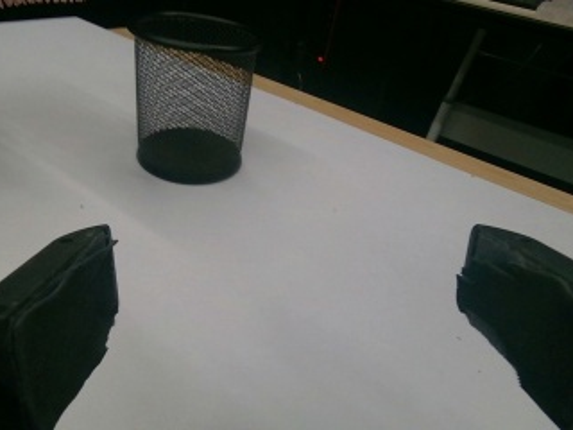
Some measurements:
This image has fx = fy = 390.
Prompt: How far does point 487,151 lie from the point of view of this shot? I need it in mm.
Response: approx. 1593 millimeters

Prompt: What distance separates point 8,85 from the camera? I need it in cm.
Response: approx. 35.1 centimeters

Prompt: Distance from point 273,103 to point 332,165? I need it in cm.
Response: approx. 13.8 centimeters

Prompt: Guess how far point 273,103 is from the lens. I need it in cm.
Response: approx. 44.2 centimeters

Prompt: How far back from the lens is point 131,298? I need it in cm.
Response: approx. 19.2 centimeters

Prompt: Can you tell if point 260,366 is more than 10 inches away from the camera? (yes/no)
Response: no

